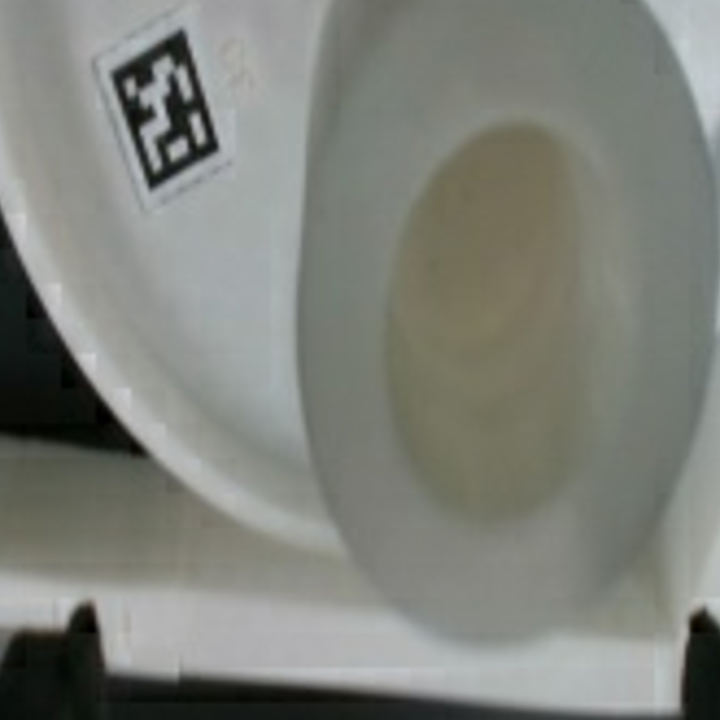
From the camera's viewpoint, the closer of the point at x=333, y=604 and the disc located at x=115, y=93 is the disc located at x=115, y=93.
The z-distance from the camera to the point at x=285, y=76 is 163 mm.
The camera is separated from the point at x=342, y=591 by 205 mm.
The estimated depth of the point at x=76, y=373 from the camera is 191 mm.
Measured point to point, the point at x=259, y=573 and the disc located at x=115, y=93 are 84 mm apart.
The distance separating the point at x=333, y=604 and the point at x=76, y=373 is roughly 82 mm.
